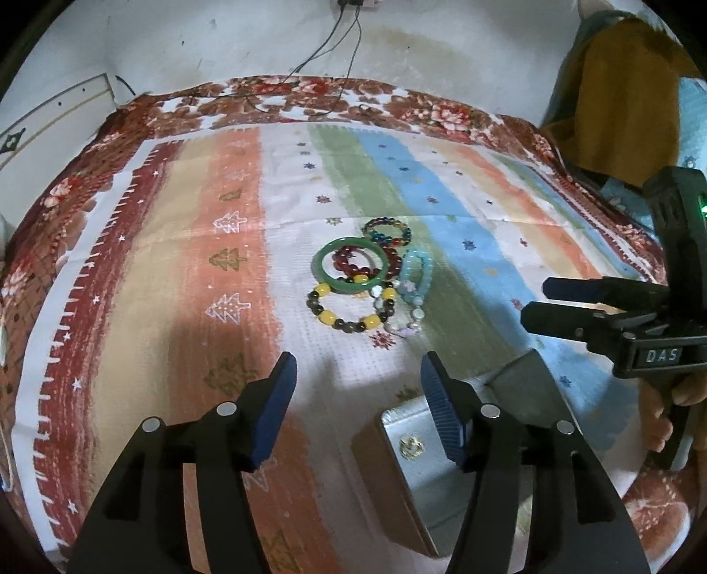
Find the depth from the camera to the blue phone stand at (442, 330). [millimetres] can't see any blue phone stand
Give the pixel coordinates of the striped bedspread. (177, 287)
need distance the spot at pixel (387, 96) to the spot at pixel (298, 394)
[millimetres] 1025 mm
